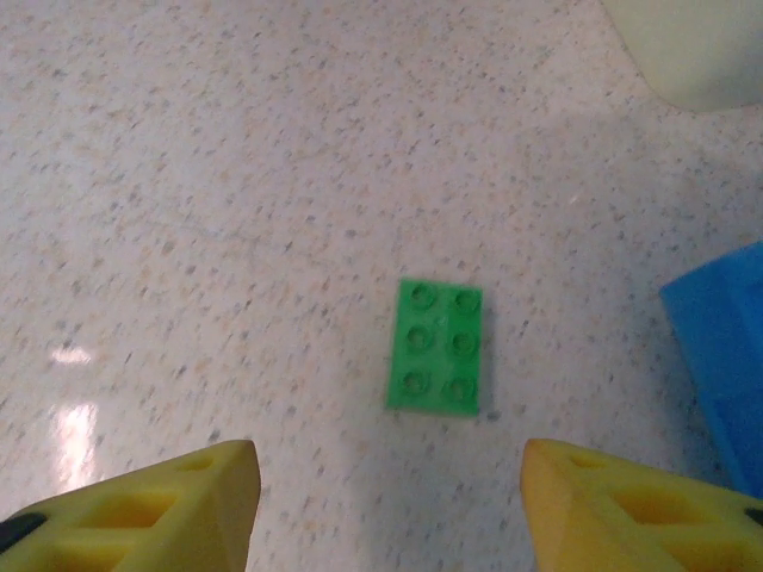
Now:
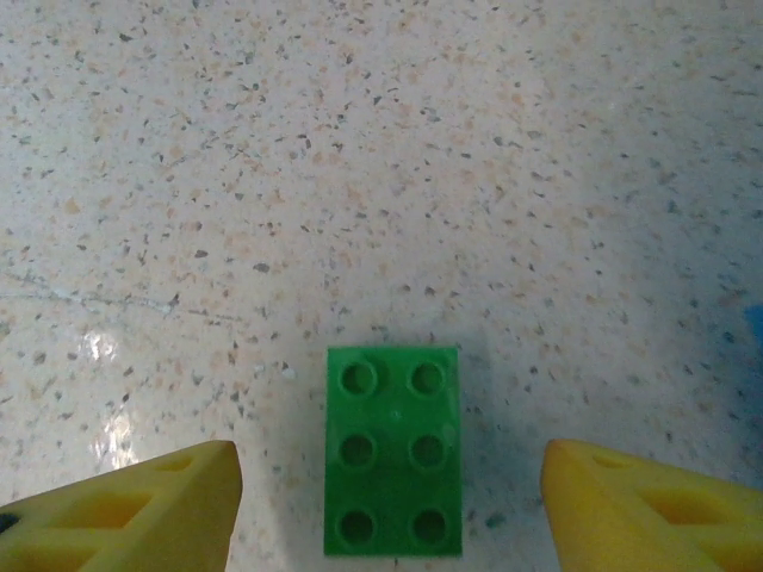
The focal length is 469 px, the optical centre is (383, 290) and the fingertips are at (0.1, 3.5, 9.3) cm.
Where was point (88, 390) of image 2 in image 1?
[223, 294]
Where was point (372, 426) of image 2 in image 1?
[428, 323]
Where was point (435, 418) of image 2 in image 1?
[468, 324]
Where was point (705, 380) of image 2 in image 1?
[636, 344]
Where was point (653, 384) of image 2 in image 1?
[604, 343]
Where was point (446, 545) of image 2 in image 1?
[469, 400]
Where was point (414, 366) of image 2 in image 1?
[456, 293]
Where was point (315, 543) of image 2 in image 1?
[371, 415]
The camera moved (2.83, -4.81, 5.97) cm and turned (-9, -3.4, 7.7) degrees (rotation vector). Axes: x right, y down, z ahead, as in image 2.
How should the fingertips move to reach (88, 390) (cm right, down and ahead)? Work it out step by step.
Match in image 1: (223, 294)
Lens distortion: small
Corrected for the turn = (223, 294) rotated by (9, 3.4, -7.7) degrees = (249, 240)
Shift in x = 249 - 88 = 161 px
Pixels from centre = 249 - 383 = -134 px
Depth = (focal length * move right - pixels from centre * move ahead) / shift = (469 * 2.83 - (-134) * 5.97) / 161 = (1327.27 - (-799.98)) / 161 = 2127.25 / 161 = 13.2 cm
Right of the camera = (x - centre x) * depth / focal length = (88 - 383) * 13.2 / 469 = -8.3 cm
Down from the camera = (y - centre y) * depth / focal length = (390 - 290) * 13.2 / 469 = 2.8 cm
From the fingertips = (right, down, depth) - fingertips = (-8.3, 2.8, 13.2) - (0.1, 3.5, 9.3) = (-8.4, -0.7, 3.9) cm
Between the fingers? no
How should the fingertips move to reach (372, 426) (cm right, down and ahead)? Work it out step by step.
Match in image 1: (428, 323)
Lens distortion: small
Corrected for the turn = (428, 323) rotated by (9, 3.4, -7.7) degrees = (455, 241)
Shift in y = 241 - 426 = -185 px
Pixels from centre = 241 - 290 = -49 px
Depth = (focal length * move down - pixels from centre * move ahead) / shift = (469 * (-4.81) - (-49) * 5.97) / (-185) = (-2255.89 - (-292.53)) / (-185) = -1963.36 / (-185) = 10.6 cm
Right of the camera = (x - centre x) * depth / focal length = (372 - 383) * 10.6 / 469 = -0.2 cm
Down from the camera = (y - centre y) * depth / focal length = (426 - 290) * 10.6 / 469 = 3.1 cm
From the fingertips = (right, down, depth) - fingertips = (-0.2, 3.1, 10.6) - (0.1, 3.5, 9.3) = (-0.3, -0.4, 1.3) cm
Between the fingers? maybe
